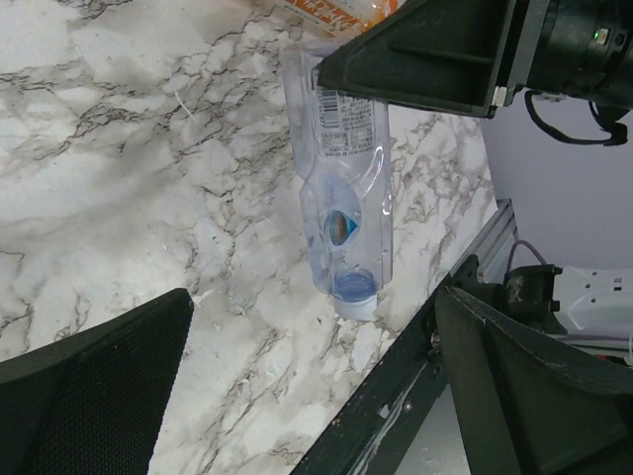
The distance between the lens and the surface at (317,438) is 38.7 centimeters.
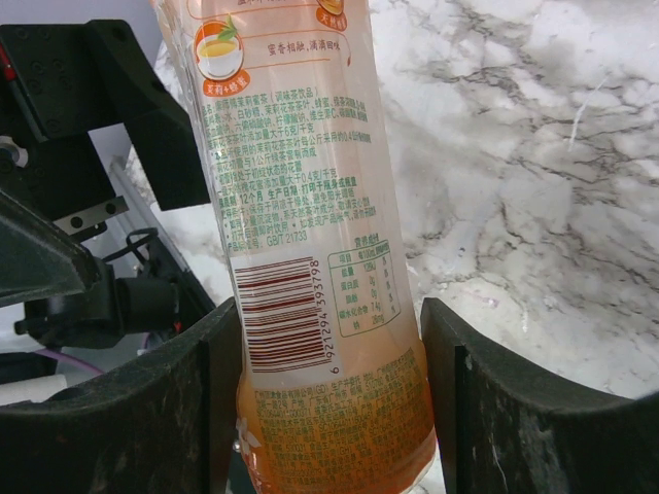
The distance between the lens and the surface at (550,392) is 6.8 centimeters.
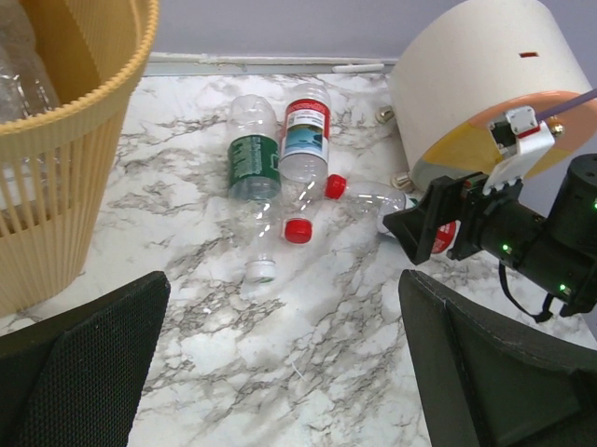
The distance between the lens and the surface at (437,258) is 61.6 centimeters.
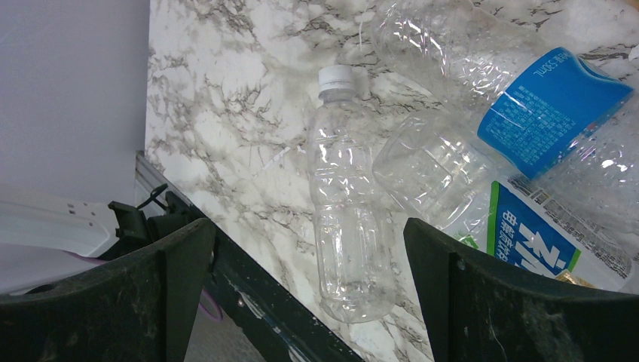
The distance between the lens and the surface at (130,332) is 8.3 centimeters.
